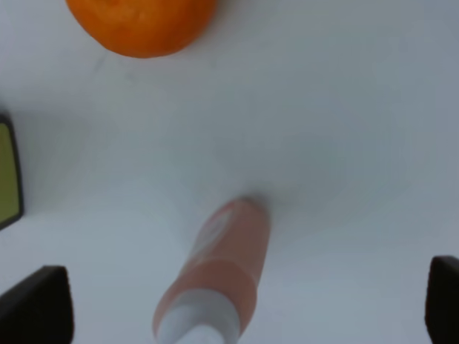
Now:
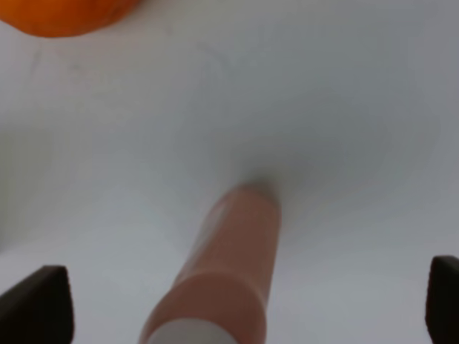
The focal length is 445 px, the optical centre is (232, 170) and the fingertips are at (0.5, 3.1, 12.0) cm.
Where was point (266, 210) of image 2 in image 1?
[259, 219]
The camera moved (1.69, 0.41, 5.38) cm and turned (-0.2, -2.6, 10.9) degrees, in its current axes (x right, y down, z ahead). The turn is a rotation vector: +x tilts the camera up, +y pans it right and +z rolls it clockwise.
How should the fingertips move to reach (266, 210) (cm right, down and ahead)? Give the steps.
Match in image 1: (259, 219)
Lens distortion: small
With the camera's turn undone = (259, 219) rotated by (0.2, 2.6, -10.9) degrees = (288, 210)
Disparity in x = 288 - 266 = 22 px
Pixels from centre = 288 - 232 = 56 px
Depth = (focal length * move right - pixels from centre * move ahead) / disparity = (445 * 1.69 - 56 * 5.38) / 22 = (752.05 - 301.28) / 22 = 450.77 / 22 = 20.5 cm
Right of the camera = (x - centre x) * depth / focal length = (266 - 232) * 20.5 / 445 = 1.6 cm
Down from the camera = (y - centre y) * depth / focal length = (210 - 170) * 20.5 / 445 = 1.8 cm
From the fingertips = (right, down, depth) - fingertips = (1.6, 1.8, 20.5) - (0.5, 3.1, 12.0) = (1.1, -1.3, 8.5) cm
Between the fingers? no
